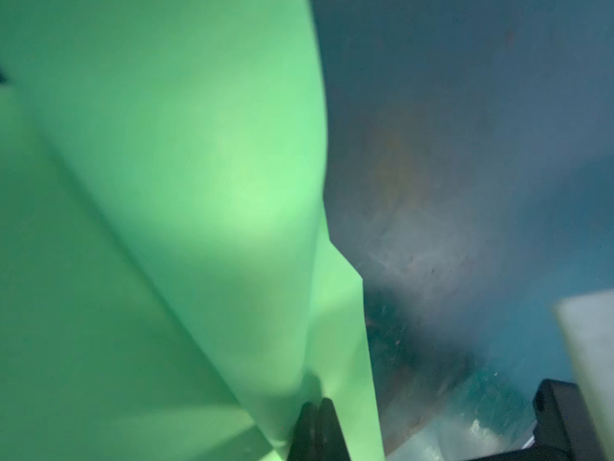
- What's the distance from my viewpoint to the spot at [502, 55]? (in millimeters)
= 104
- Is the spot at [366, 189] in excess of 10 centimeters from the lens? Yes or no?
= no
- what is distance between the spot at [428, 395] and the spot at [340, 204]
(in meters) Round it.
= 0.11
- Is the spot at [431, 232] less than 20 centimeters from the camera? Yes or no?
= yes
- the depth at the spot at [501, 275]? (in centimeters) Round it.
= 14
